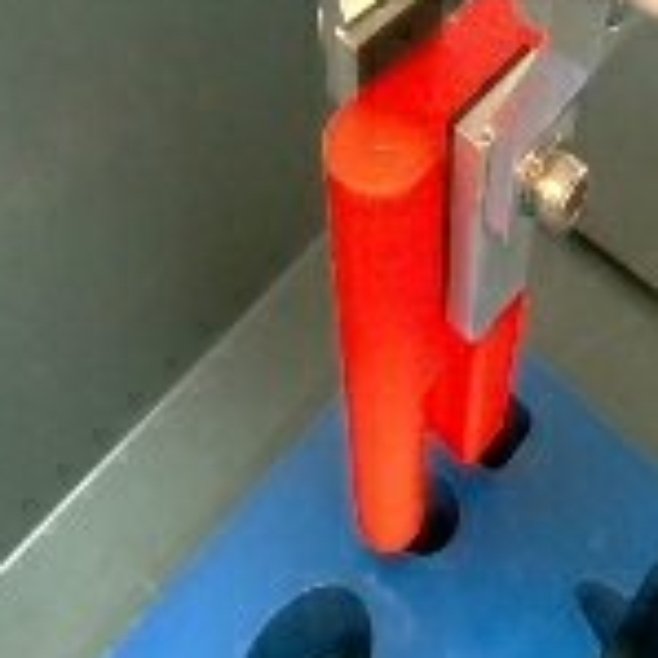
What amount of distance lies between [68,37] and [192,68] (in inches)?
1.79

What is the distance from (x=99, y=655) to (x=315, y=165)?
0.177 m

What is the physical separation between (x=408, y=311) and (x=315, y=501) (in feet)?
0.309

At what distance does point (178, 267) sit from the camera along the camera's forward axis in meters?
0.289

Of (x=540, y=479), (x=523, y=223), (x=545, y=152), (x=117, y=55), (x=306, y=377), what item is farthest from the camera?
(x=306, y=377)

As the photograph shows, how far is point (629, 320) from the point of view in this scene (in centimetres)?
29.5

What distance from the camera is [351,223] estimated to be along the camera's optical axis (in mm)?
121

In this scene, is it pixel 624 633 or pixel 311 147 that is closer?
pixel 624 633

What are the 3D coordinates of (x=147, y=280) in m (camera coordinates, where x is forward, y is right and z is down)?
(0.281, -0.070, -0.014)

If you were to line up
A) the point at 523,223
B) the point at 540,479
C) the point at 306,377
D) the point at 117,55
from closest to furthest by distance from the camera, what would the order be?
1. the point at 523,223
2. the point at 540,479
3. the point at 117,55
4. the point at 306,377

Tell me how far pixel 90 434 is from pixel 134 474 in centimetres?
2.1

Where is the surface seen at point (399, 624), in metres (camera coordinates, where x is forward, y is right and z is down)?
(0.193, 0.020, 0.064)

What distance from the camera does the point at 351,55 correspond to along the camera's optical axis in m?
0.125

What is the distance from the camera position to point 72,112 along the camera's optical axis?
24.3cm

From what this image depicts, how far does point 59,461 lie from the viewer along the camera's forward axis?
0.277 meters

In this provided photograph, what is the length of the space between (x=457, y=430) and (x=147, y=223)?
0.145m

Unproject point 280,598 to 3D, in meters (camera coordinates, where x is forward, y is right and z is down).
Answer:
(0.201, -0.014, 0.059)

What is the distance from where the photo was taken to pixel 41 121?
0.238 meters

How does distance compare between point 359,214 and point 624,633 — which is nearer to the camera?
point 359,214

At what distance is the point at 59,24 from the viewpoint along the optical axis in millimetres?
232

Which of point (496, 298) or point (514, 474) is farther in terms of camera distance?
point (514, 474)

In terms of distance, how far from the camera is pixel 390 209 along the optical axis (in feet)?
0.385

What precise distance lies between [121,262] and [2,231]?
4.3 centimetres
